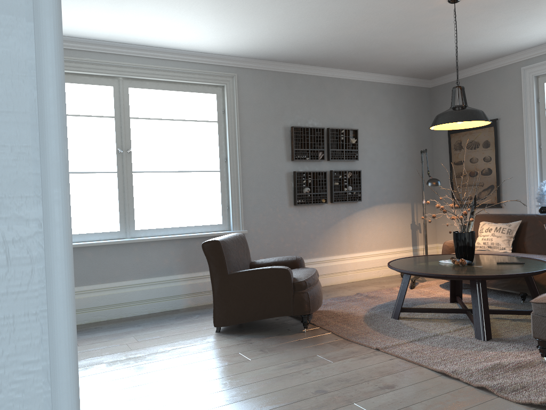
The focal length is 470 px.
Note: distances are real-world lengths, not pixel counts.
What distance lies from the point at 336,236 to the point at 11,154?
597cm

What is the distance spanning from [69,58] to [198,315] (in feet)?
9.10

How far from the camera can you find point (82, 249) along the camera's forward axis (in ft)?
15.0

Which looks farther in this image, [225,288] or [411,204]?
[411,204]

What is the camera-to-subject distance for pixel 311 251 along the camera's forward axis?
5.88 meters

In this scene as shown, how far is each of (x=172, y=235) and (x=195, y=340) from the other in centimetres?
150

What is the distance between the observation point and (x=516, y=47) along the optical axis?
17.9 ft

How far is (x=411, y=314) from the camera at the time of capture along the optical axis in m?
4.27

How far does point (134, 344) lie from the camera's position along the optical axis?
3.78 m

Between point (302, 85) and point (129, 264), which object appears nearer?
point (129, 264)

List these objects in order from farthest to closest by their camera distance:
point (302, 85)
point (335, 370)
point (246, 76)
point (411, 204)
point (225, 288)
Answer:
point (411, 204) → point (302, 85) → point (246, 76) → point (225, 288) → point (335, 370)

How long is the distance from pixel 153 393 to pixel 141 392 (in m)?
0.09

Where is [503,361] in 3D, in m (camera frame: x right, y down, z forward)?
(1.43, 0.99, 2.93)

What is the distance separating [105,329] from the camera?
4286mm

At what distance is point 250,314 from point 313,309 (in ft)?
1.70

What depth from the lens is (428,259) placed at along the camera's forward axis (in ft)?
14.5

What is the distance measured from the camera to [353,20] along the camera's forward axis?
14.4 ft

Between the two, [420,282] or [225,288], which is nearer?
[225,288]

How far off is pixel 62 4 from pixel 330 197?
12.0 feet

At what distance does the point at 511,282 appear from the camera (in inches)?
177

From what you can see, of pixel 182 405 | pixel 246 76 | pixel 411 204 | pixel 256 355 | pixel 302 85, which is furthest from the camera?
pixel 411 204

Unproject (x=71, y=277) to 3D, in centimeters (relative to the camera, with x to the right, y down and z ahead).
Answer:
(-9, 3, 21)

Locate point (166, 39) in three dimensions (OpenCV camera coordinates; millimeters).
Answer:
(-1060, -1605, 4687)
